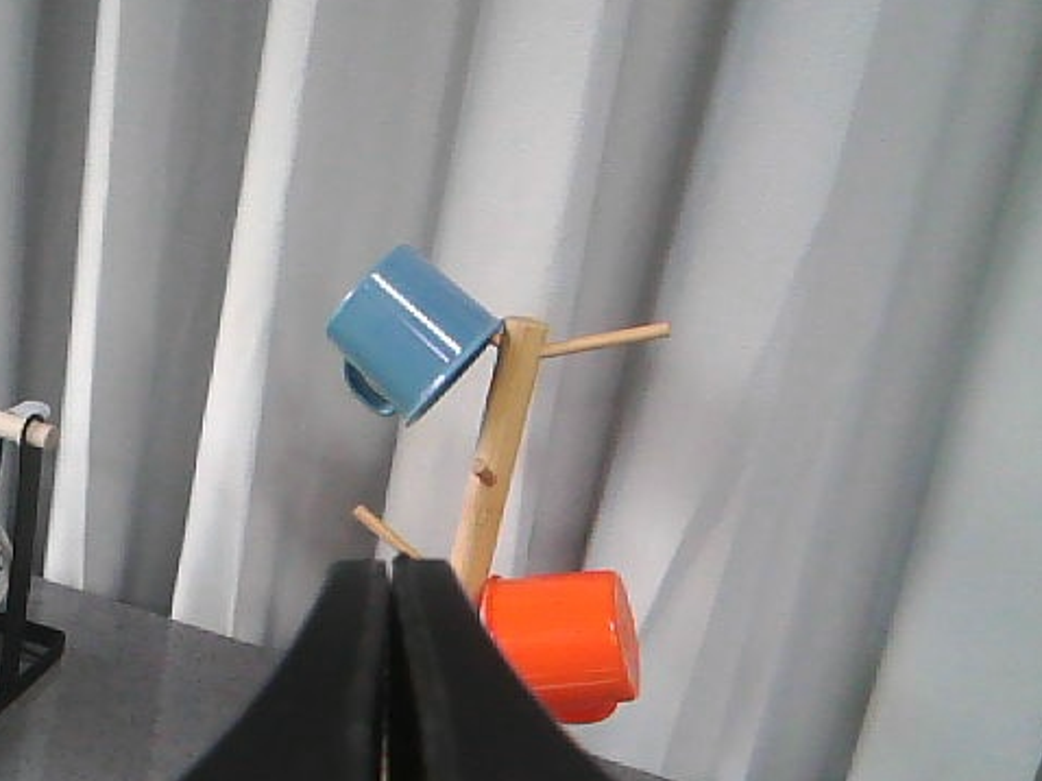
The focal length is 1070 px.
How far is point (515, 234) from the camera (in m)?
0.634
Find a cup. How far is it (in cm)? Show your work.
Pixel: (408, 332)
Edge pixels: (351, 291), (454, 381)
Size in pixels = sqrt((454 - 351)^2 + (381 - 291)^2) = 137 px
Real size ≈ 7.1 cm
Depth = focal length * real size / size in pixels = 1070 * 7.1 / 137 = 55.5 cm
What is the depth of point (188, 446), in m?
0.756
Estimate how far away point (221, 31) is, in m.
0.687
